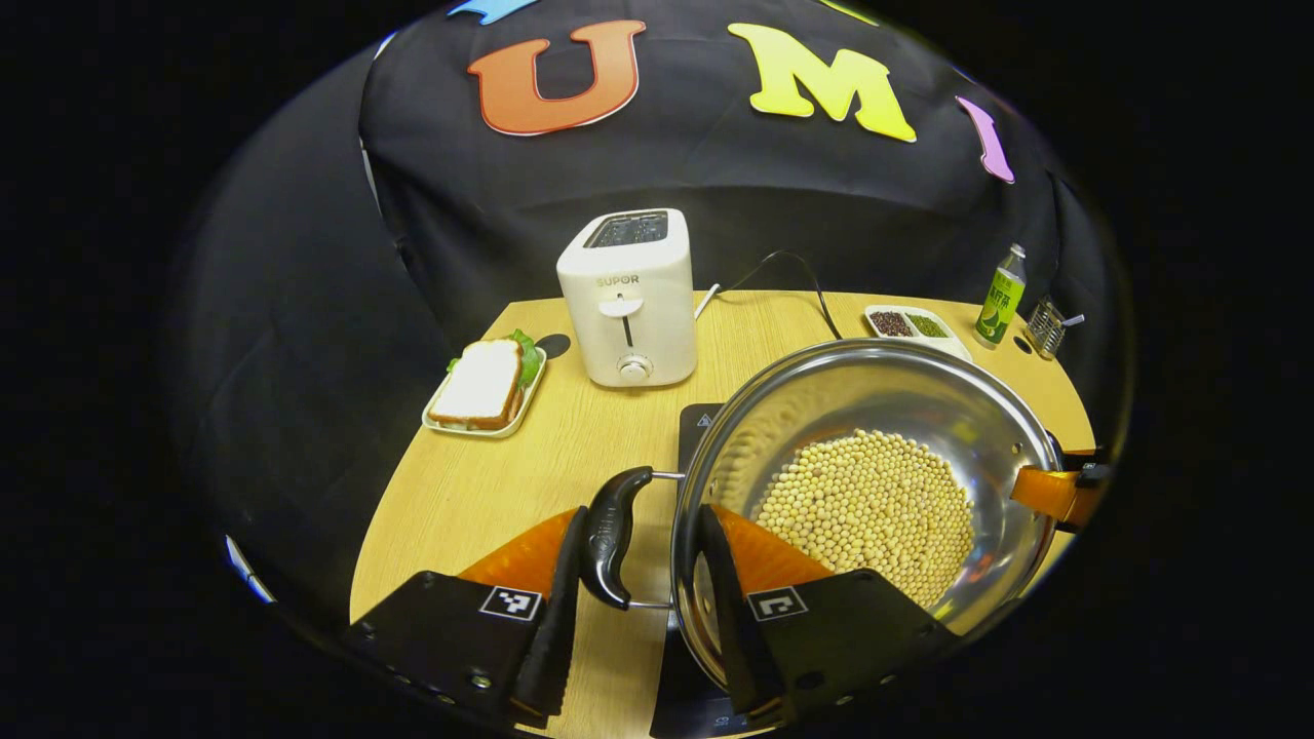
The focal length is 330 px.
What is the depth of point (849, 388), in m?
0.198
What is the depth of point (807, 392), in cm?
19.3
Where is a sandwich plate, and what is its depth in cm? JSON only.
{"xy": [431, 424], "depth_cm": 30.3}
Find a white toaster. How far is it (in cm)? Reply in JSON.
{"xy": [622, 265], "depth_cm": 25.5}
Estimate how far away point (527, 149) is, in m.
0.387
